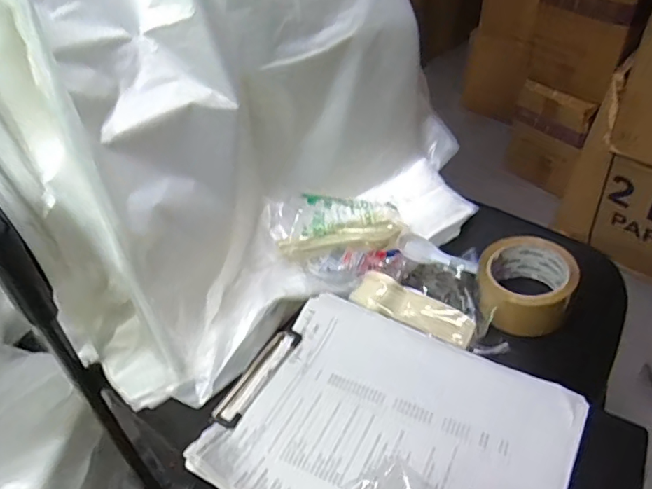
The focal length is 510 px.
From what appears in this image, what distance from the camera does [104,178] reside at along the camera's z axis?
0.409 meters

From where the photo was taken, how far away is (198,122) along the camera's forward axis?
1.652 ft

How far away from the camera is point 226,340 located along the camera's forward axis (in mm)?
544

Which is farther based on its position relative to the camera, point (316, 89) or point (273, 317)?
point (316, 89)

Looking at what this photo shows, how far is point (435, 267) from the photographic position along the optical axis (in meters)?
0.581

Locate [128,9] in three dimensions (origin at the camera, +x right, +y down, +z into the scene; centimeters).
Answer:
(-18.3, -21.8, 49.2)

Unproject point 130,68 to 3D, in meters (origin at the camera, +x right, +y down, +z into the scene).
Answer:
(-0.179, -0.162, 0.486)

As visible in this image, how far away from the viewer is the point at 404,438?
437 mm

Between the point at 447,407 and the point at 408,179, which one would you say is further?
the point at 408,179

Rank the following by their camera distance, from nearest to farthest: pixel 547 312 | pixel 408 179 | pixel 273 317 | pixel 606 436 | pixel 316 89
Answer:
pixel 606 436, pixel 547 312, pixel 273 317, pixel 316 89, pixel 408 179

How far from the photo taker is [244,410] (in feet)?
1.540

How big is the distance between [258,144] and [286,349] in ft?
0.779

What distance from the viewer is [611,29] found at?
1.086 metres

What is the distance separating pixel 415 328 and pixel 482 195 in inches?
51.17

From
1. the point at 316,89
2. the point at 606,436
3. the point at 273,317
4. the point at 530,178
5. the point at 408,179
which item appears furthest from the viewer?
the point at 530,178

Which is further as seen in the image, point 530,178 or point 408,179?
point 530,178

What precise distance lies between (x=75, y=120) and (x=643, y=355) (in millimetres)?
1039

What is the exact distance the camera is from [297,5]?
1.848 ft

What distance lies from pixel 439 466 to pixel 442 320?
0.163 m

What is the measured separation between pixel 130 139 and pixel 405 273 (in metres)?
0.314

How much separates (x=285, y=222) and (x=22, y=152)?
297mm

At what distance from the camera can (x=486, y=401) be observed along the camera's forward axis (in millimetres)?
455

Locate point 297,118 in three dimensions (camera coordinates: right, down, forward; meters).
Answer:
(-0.034, -0.156, 0.636)
